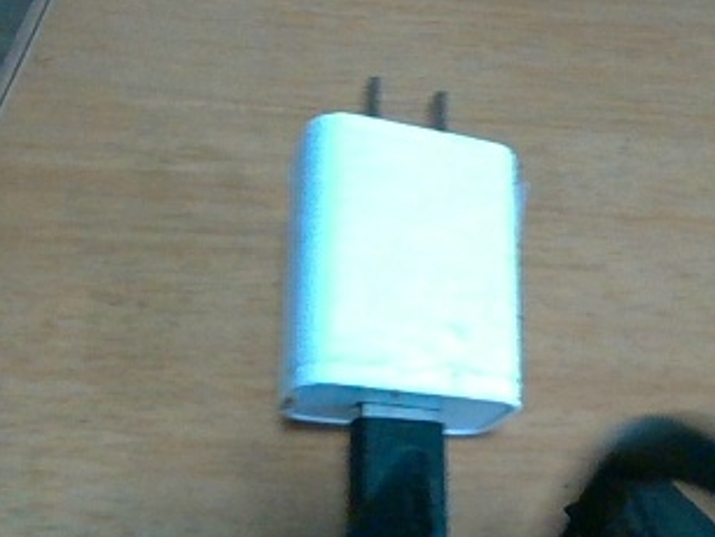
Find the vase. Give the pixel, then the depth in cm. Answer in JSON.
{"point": null, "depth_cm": null}
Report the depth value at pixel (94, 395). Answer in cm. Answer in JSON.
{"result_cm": 16.6}
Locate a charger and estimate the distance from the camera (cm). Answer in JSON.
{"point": [398, 279], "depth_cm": 15.7}
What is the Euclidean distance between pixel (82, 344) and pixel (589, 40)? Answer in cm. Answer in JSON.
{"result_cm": 16.7}
